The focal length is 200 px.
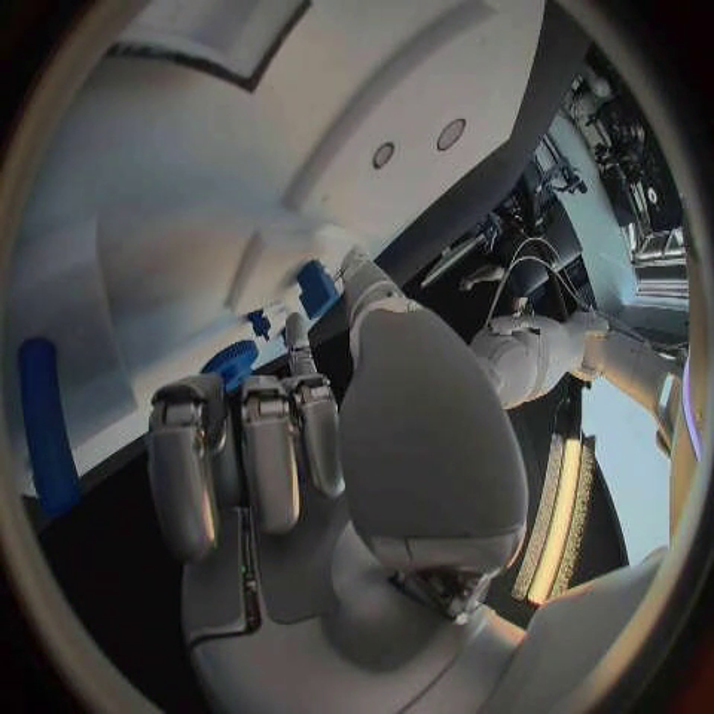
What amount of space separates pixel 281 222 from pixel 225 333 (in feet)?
0.295

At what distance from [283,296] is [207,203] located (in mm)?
88

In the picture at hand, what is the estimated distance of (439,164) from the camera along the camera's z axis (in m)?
0.109

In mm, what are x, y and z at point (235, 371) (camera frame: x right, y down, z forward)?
(-107, 11, 167)

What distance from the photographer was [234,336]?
151 millimetres

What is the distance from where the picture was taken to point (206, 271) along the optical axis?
0.073 meters

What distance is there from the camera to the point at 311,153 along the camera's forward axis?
0.062 meters

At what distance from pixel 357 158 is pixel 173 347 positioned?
0.131m

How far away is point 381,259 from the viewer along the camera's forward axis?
0.784ft

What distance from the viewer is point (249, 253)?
85mm

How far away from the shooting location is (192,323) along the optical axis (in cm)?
9.4

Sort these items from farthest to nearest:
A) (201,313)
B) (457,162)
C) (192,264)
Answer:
(457,162) > (201,313) > (192,264)

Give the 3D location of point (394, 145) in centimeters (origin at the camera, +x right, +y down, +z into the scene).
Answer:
(2.0, -8.0, 7.3)

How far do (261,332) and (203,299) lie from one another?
6.0 centimetres

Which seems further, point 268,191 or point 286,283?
point 286,283

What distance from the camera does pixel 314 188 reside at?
0.237 ft

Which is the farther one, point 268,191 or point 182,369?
point 182,369

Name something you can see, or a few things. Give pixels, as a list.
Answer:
- long blue bar (46, 424)
